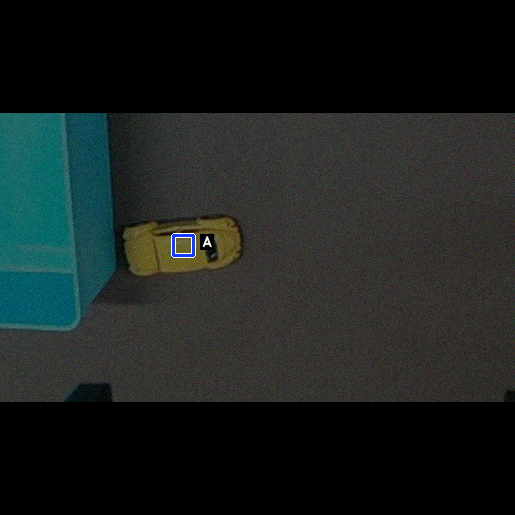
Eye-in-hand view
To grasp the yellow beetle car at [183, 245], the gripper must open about 4.7 cm.
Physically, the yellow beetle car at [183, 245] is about 10.9 cm in length.
